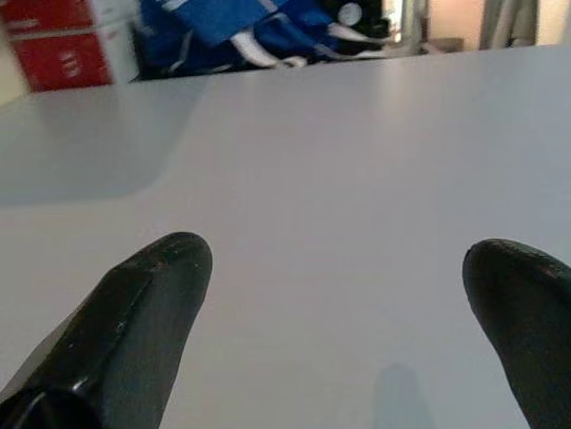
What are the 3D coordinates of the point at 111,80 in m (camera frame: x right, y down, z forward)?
(-0.314, -0.242, 0.795)

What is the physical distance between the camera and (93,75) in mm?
790

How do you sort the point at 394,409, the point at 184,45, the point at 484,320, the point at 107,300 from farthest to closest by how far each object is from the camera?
the point at 184,45 > the point at 394,409 > the point at 484,320 > the point at 107,300

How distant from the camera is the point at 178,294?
87 mm

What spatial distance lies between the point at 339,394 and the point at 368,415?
15 millimetres

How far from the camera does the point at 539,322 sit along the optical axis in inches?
2.92

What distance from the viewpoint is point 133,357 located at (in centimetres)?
6.6

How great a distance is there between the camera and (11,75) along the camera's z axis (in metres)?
0.765

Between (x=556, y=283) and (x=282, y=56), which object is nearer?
(x=556, y=283)

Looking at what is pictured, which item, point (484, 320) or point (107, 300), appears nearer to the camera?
point (107, 300)

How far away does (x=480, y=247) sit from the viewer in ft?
0.312

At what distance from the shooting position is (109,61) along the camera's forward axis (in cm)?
78.7

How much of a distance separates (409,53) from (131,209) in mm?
669

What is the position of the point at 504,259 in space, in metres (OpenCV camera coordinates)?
(0.045, 0.009, 0.086)

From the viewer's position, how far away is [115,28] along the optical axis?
819mm

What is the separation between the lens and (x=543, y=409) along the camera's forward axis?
7.4cm

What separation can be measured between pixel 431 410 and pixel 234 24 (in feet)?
2.670

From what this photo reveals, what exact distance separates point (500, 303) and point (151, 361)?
0.069 metres

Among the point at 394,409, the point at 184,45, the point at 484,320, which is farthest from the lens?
the point at 184,45

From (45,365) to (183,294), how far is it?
0.112 feet

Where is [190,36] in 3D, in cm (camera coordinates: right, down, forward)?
(-18.2, -34.2, 83.8)

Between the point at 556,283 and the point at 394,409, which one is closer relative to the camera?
the point at 556,283
